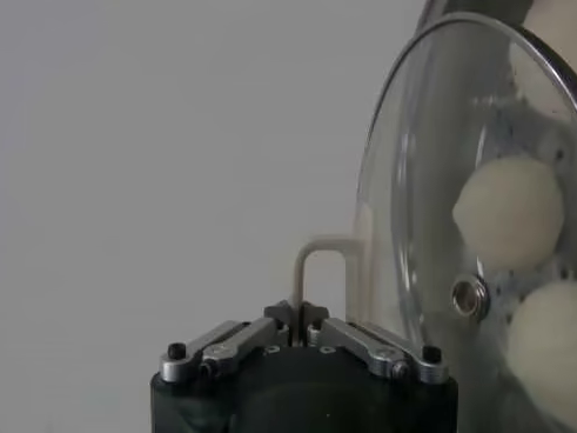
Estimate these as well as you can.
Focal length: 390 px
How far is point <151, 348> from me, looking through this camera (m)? 0.472 meters.
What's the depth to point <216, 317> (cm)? 47.3 centimeters.
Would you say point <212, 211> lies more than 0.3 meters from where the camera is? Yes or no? Yes.
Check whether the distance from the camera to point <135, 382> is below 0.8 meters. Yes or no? Yes.
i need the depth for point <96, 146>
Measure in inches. 18.5 inches.
